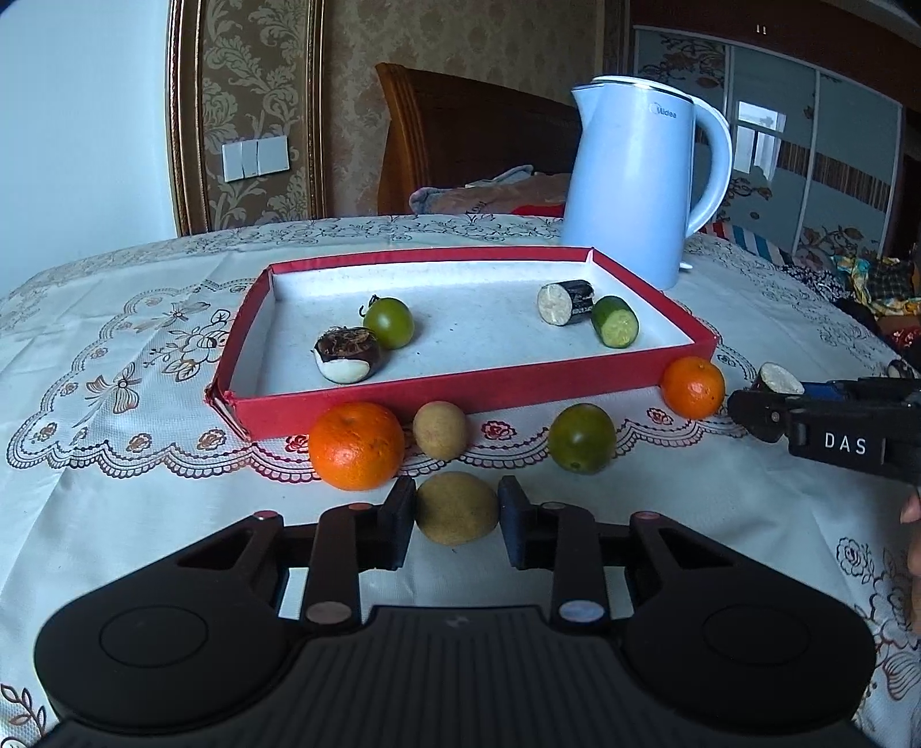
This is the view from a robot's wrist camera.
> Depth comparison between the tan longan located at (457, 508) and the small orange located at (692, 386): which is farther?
the small orange
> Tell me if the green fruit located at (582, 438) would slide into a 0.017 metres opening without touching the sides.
no
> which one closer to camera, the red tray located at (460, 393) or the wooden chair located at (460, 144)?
the red tray
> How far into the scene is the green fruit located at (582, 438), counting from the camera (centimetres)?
19.5 centimetres
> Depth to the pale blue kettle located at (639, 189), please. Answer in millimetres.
391 millimetres
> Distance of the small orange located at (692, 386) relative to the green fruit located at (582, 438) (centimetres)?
9.7 centimetres
